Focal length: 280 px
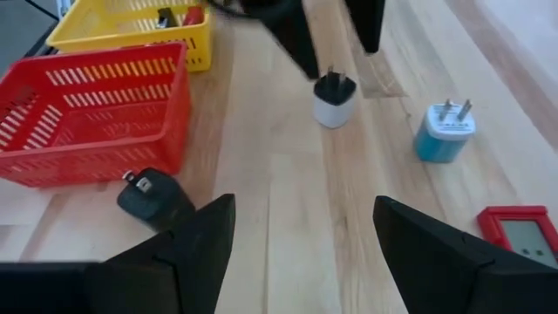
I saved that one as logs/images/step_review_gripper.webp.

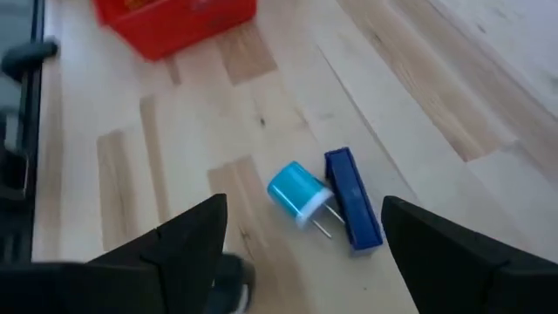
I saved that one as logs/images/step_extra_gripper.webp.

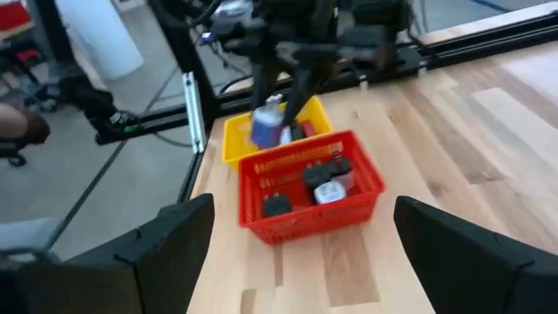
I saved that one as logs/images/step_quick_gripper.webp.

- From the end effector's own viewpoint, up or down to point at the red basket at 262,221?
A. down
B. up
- A. down
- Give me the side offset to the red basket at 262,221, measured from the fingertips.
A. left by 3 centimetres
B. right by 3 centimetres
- A. left by 3 centimetres
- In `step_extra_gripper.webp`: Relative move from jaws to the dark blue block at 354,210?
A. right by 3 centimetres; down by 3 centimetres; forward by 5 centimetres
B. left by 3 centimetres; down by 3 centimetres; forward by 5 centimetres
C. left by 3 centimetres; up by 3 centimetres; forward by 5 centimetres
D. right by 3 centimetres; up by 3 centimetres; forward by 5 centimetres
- A. right by 3 centimetres; down by 3 centimetres; forward by 5 centimetres
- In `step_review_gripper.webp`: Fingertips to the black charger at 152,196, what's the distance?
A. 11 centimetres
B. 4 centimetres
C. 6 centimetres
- A. 11 centimetres
